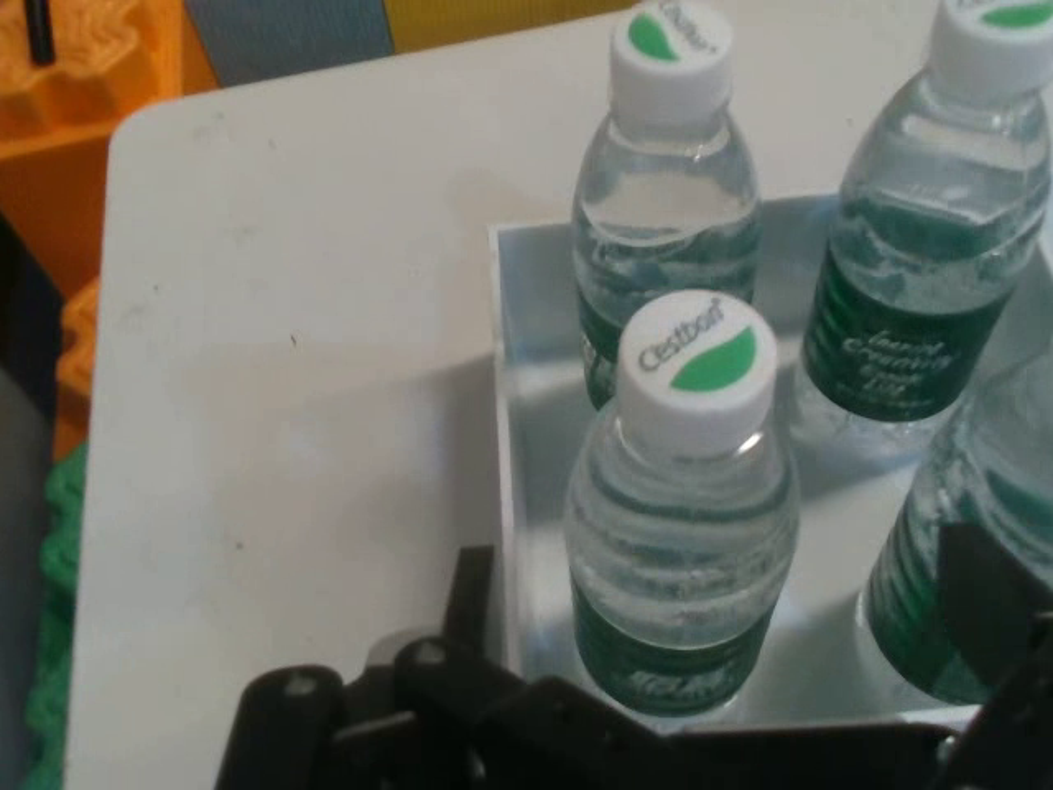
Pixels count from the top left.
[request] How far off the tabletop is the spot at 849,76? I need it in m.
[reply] 0.000 m
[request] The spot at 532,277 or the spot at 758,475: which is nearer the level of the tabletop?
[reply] The spot at 532,277
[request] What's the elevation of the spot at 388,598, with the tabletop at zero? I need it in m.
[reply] 0.000 m
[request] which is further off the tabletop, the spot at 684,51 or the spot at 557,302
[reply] The spot at 684,51
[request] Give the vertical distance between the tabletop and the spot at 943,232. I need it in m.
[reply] 0.126 m
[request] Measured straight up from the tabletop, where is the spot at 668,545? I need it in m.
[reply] 0.141 m
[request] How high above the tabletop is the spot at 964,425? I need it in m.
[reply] 0.130 m
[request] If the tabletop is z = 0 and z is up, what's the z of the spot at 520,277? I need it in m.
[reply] 0.052 m
